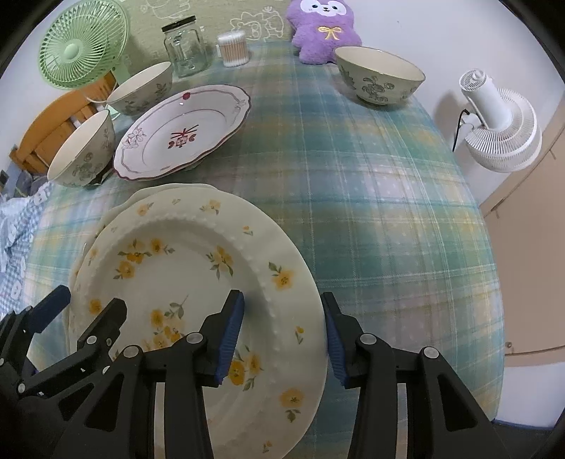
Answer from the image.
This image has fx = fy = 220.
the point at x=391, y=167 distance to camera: 19.1 centimetres
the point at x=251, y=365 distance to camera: 10.6 centimetres
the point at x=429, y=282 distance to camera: 14.4 centimetres
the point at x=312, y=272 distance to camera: 15.6 centimetres
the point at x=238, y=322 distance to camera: 10.0 centimetres
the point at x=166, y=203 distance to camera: 14.0 centimetres
